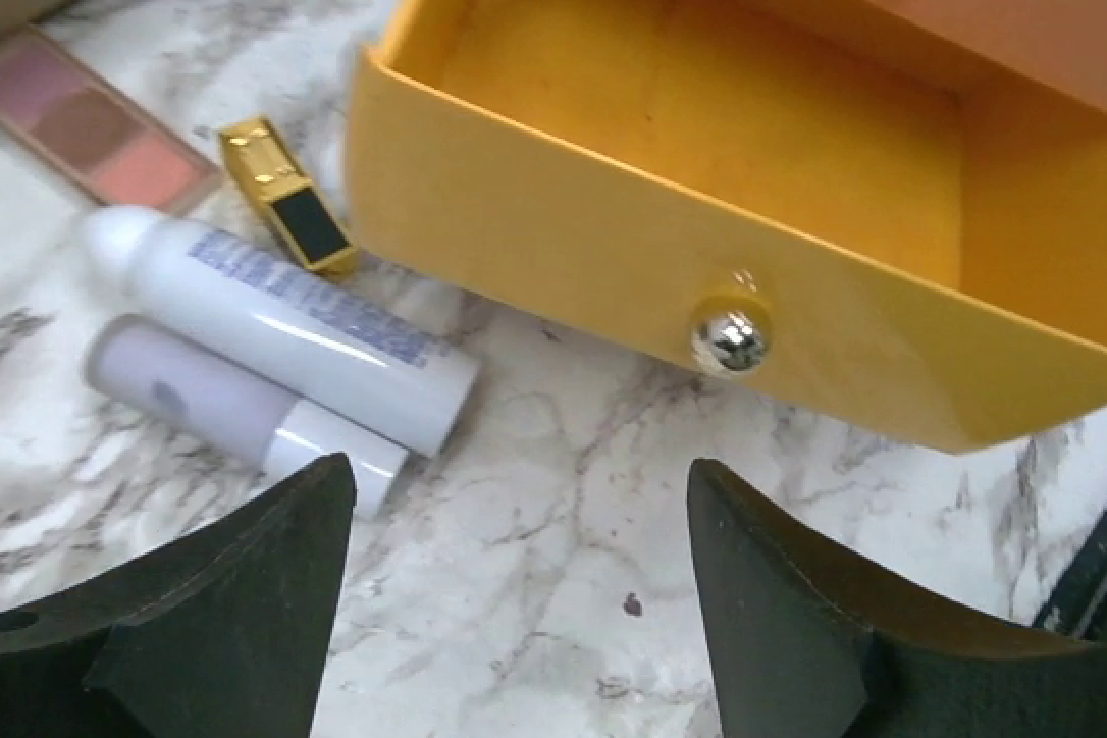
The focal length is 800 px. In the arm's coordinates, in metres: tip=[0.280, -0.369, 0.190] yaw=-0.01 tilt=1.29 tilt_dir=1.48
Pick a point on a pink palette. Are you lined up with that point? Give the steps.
Pink palette: pixel (39, 92)
Spot straight below the gripper: (417, 601)
Offset right in the image ~ -0.174 m
Offset up in the image ~ 0.198 m
Image right, in the arm's axes = (cos(yaw), sin(yaw)) = (cos(-0.01), sin(-0.01)) = (1.000, -0.010)
Image up, in the arm's axes = (-sin(yaw), cos(yaw)) = (0.010, 1.000)
Move = offset right * image right + offset up * image up = -0.174 * (1.000, -0.010) + 0.198 * (0.010, 1.000) = (-0.172, 0.200) m
New position = tip + move = (0.280, -0.369) + (-0.172, 0.200) = (0.108, -0.169) m
Length of the move = sqrt((-0.172)**2 + 0.200**2) = 0.264 m
Lined up (within 0.02 m)? 0.264 >= 0.02, so no
